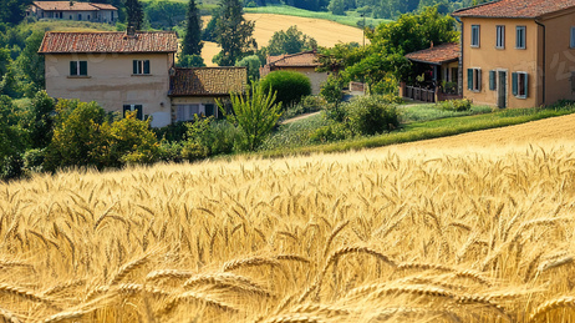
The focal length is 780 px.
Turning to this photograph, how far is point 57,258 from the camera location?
4.18 meters

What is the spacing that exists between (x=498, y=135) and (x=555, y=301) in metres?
30.2

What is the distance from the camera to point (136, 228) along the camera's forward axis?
4.85 meters

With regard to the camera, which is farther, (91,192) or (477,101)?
(477,101)

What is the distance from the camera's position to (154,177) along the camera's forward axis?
9.39 meters

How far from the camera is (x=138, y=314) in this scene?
3.11 meters

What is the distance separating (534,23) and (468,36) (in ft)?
20.7

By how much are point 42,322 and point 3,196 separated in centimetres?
568

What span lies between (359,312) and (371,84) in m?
55.4

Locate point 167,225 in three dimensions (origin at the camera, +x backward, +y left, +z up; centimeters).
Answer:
(-493, 74, -40)

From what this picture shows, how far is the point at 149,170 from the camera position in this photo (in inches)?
474

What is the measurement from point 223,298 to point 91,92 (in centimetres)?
5938

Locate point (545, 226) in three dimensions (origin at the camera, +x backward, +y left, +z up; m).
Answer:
(-4.22, -1.44, -0.36)

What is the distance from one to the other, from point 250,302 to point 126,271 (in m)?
0.52

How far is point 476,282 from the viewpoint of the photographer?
2993mm

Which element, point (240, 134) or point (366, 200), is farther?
point (240, 134)

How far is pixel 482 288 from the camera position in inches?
116

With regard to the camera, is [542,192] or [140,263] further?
[542,192]

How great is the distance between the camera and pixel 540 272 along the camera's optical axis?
3.23 m

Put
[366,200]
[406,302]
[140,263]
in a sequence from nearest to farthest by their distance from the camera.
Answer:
[406,302]
[140,263]
[366,200]

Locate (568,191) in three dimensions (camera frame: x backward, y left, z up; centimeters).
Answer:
(-698, -259, -28)

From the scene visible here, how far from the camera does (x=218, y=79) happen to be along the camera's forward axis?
6202 centimetres

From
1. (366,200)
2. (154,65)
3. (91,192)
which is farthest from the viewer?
(154,65)
